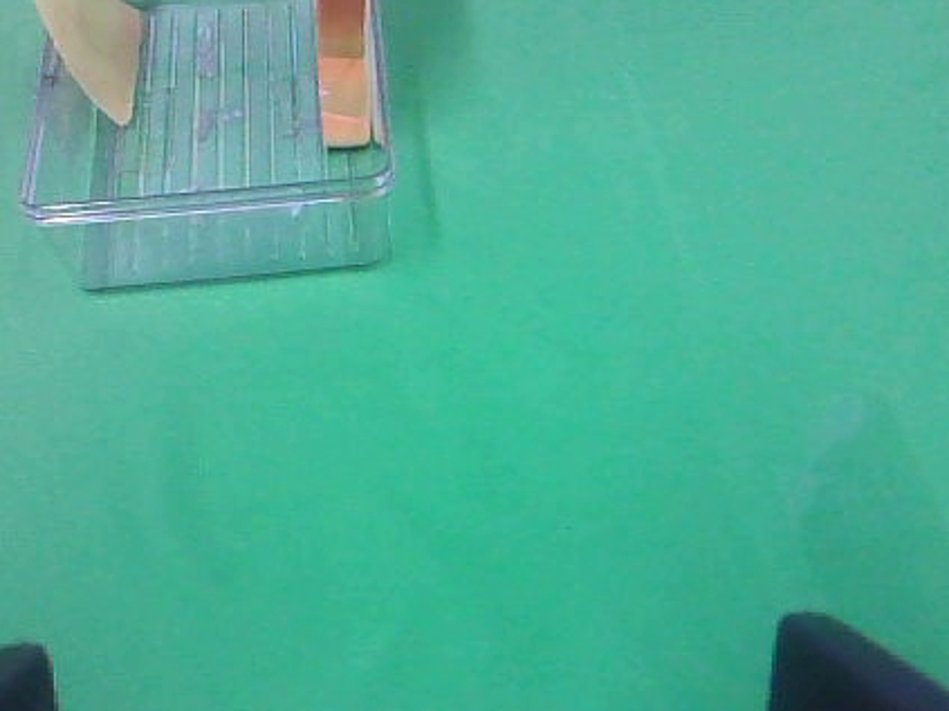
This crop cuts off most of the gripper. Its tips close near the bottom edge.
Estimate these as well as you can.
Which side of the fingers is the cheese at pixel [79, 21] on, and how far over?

From here, 4.8 inches to the left.

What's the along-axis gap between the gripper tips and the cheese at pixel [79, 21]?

15.6 inches more.

